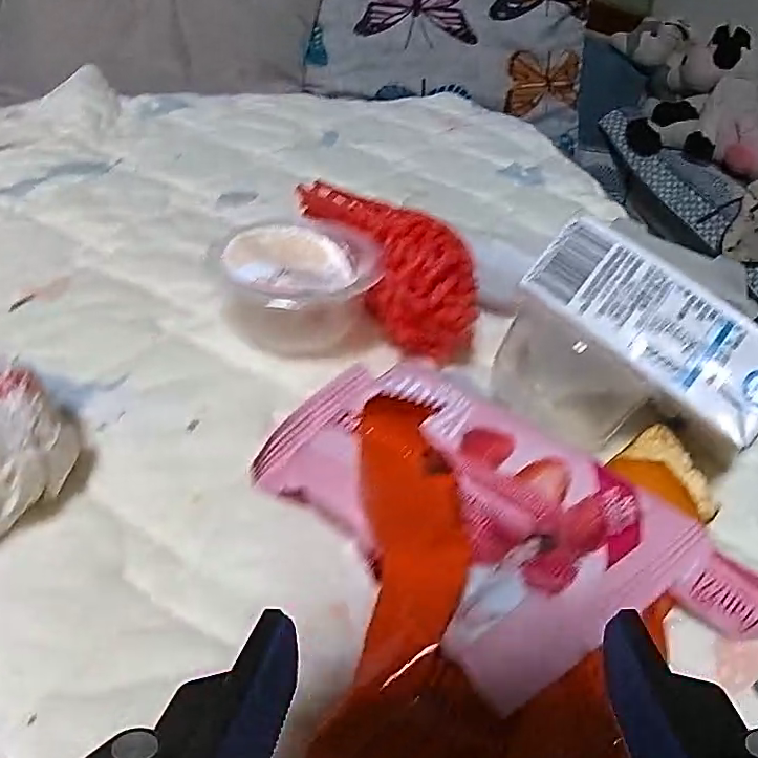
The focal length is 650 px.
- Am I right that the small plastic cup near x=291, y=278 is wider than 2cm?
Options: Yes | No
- Yes
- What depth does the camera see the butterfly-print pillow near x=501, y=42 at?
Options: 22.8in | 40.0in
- 40.0in
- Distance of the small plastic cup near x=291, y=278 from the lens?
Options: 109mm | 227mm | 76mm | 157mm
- 227mm
